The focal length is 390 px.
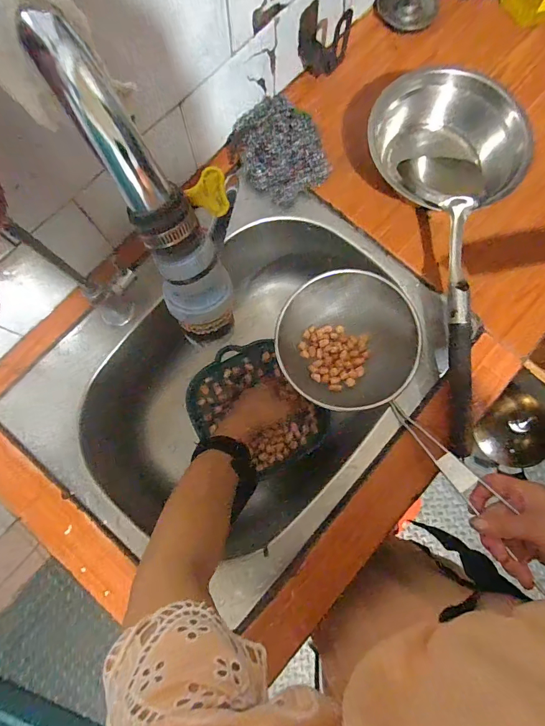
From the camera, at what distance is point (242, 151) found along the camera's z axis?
502 millimetres

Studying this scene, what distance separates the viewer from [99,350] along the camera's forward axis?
1.542 feet

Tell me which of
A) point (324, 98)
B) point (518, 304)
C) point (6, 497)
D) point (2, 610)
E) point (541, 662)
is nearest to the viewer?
point (541, 662)

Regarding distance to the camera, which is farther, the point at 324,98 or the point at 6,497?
the point at 324,98

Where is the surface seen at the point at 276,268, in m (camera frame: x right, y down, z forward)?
(0.006, -0.147, 0.609)

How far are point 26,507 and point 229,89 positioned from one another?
53.0cm

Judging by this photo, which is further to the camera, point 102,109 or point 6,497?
point 6,497

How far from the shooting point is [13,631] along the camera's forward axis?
1.11 meters

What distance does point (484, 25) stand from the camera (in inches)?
22.43

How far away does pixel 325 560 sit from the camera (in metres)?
0.43

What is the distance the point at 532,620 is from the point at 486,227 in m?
0.45

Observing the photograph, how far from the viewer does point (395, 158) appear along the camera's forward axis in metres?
0.53

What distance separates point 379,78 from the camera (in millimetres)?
546

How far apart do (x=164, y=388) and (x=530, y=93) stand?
0.68 m

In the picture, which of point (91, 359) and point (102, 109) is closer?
point (102, 109)

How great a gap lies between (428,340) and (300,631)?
1.165 ft

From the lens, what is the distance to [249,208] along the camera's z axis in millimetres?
519

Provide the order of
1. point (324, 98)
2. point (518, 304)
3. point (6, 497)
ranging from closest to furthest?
point (6, 497) < point (518, 304) < point (324, 98)

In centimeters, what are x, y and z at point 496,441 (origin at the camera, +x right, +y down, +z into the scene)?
(67.9, 23.7, 118.3)

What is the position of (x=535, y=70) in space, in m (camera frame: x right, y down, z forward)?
(0.374, -0.416, 0.554)

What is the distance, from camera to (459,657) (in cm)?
25.0

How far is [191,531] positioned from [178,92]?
42.8 centimetres

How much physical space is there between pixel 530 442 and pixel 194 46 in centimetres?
133.2
